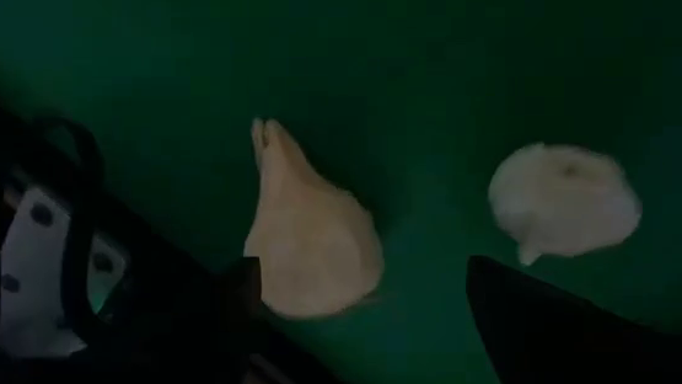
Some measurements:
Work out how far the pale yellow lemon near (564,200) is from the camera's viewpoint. About 113 millimetres.
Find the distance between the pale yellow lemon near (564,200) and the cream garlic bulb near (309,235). About 79 millimetres.
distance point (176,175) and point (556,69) About 151 millimetres.
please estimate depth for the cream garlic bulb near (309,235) About 138 millimetres.
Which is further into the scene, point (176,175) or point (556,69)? Point (176,175).
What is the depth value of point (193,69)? About 151 millimetres.
